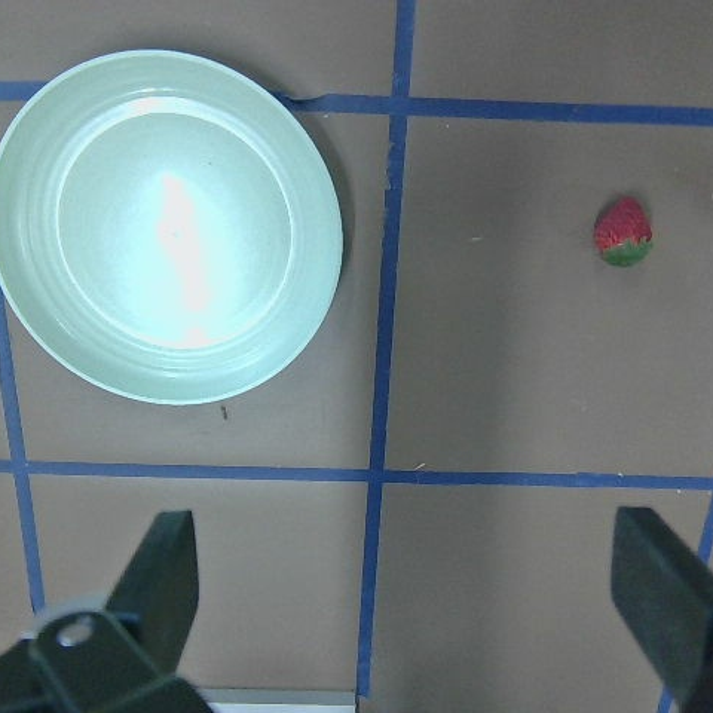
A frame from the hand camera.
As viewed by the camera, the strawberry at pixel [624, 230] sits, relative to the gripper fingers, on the right.
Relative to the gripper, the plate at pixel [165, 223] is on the left.
